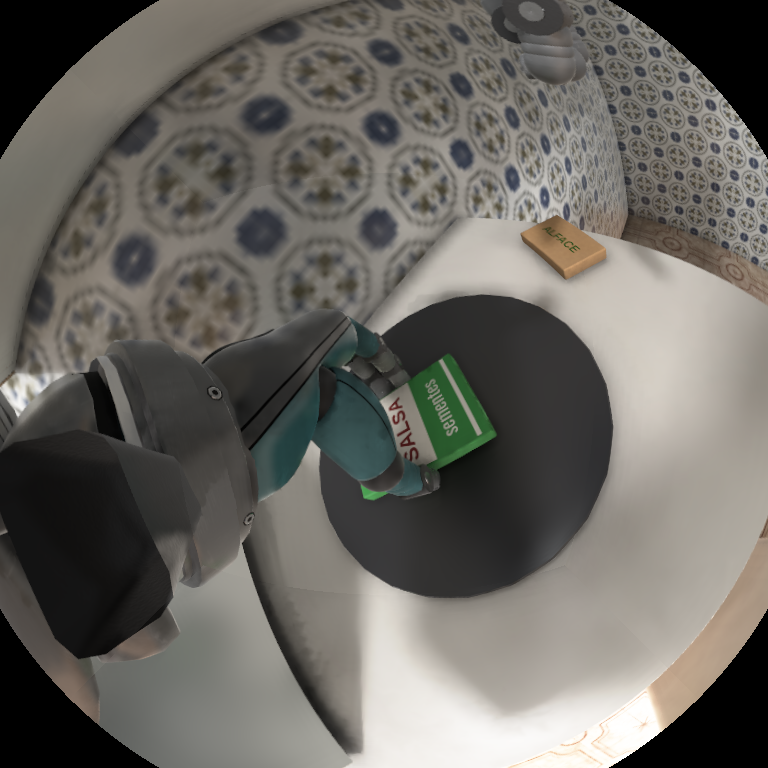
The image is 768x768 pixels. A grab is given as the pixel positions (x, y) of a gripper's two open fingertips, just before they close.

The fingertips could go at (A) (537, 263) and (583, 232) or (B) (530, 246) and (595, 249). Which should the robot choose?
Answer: A

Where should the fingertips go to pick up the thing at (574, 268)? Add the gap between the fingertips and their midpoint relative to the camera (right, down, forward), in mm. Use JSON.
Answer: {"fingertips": [[517, 251], [576, 224]], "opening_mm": 89, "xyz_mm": [191, -171, 238]}

